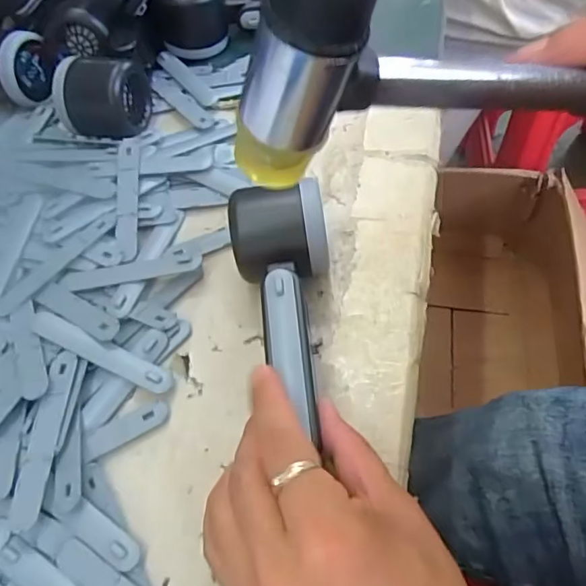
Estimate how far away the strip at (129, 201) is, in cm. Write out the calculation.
Edges: (129, 139), (126, 261)
True size: about 8.5 cm
Size in the image = sqrt((129 - 126)^2 + (261 - 139)^2) = 122 px
Focal length: about 520 px
Depth = focal length * true size / size in the image = 520 * 8.5 / 122 = 36.2 cm
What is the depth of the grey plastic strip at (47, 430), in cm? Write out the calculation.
Edges: (66, 351), (19, 530)
True size: about 10.1 cm
Size in the image = sqrt((66 - 19)^2 + (530 - 351)^2) = 185 px
Depth = focal length * true size / size in the image = 520 * 10.1 / 185 = 28.4 cm
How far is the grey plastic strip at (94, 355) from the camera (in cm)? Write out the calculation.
Edges: (33, 318), (171, 387)
True size: about 9.1 cm
Size in the image = sqrt((171 - 33)^2 + (387 - 318)^2) = 154 px
Depth = focal length * true size / size in the image = 520 * 9.1 / 154 = 30.7 cm
